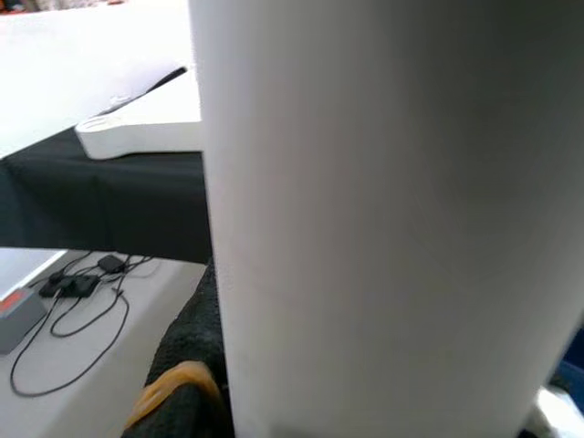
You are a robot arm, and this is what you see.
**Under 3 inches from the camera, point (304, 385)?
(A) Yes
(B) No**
(A) Yes

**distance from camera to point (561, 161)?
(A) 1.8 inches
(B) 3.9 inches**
(A) 1.8 inches

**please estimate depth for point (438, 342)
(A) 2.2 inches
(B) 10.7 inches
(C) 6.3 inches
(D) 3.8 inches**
(A) 2.2 inches

